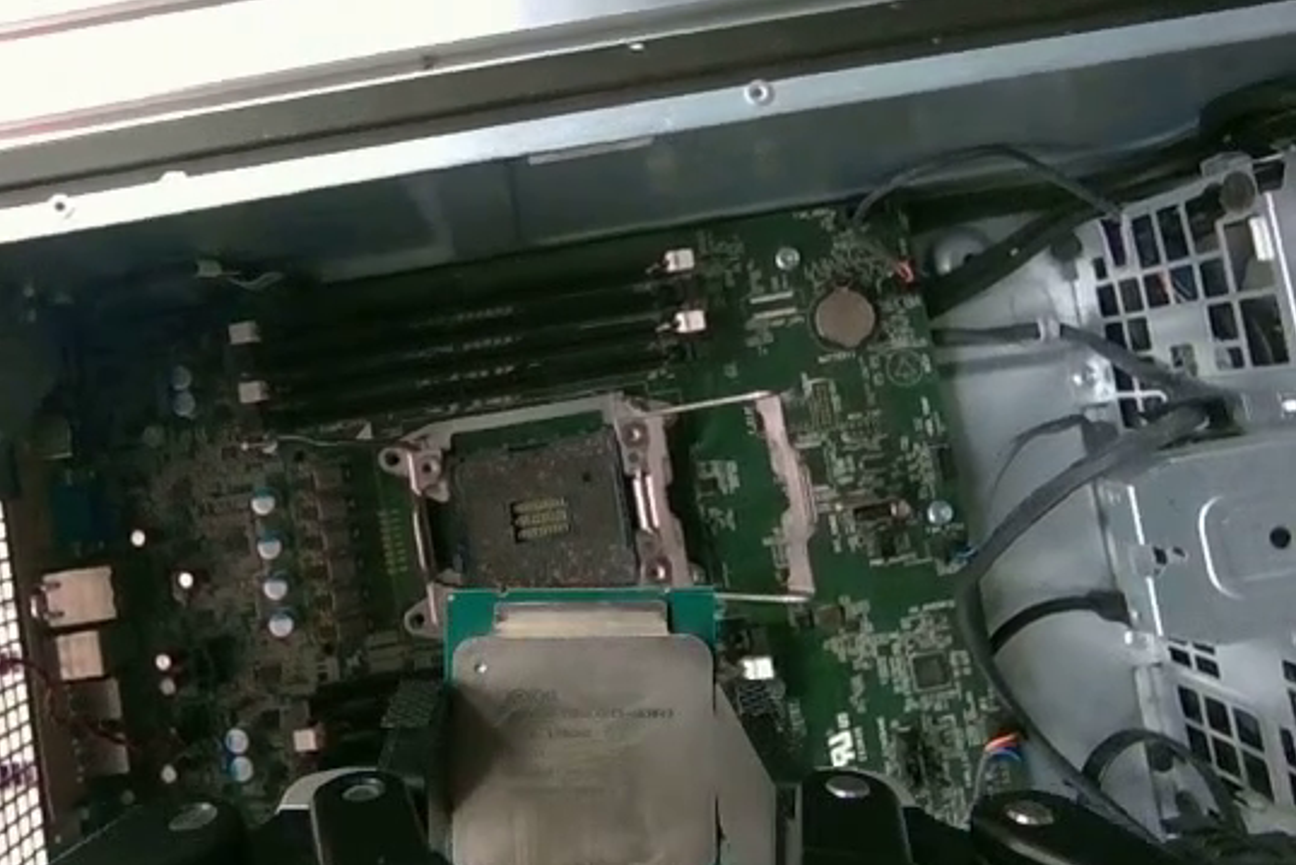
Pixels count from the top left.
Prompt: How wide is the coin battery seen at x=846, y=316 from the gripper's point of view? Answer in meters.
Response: roughly 0.021 m

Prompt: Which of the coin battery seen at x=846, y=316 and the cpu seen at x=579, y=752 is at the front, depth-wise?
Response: Going with the cpu.

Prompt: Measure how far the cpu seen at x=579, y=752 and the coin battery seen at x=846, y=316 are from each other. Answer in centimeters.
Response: Approximately 21.2 cm.

